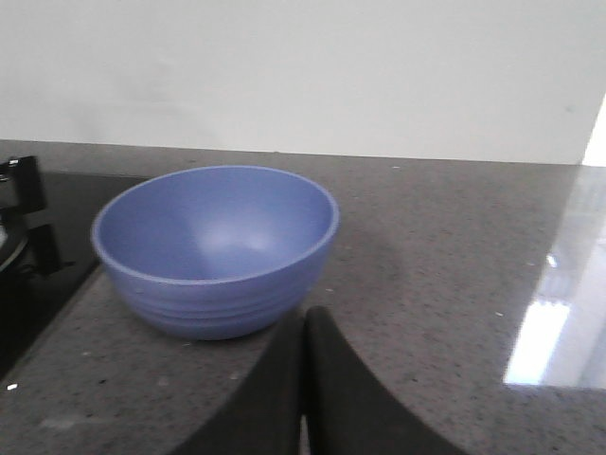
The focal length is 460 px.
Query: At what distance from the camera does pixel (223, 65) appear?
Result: The camera is 55 cm from pixel (223, 65).
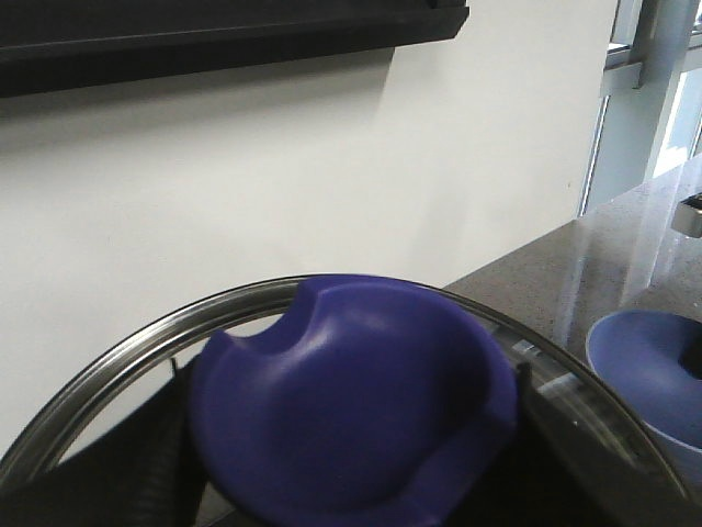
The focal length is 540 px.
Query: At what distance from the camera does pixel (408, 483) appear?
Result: The camera is 10 cm from pixel (408, 483).
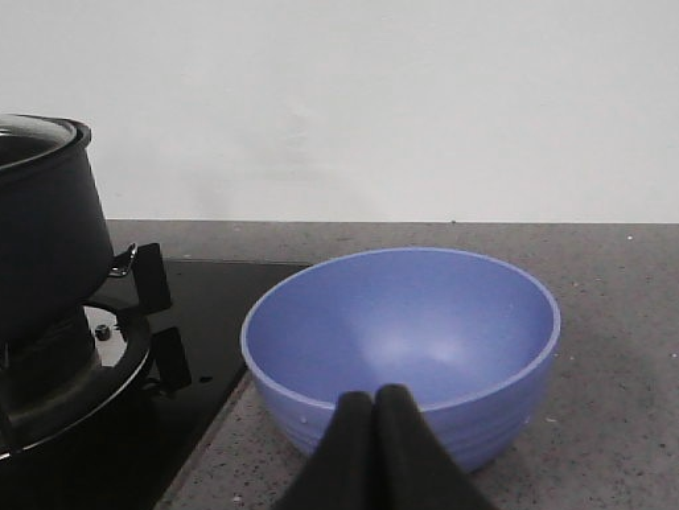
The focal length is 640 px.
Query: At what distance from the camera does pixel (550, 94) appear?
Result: The camera is 54 cm from pixel (550, 94).
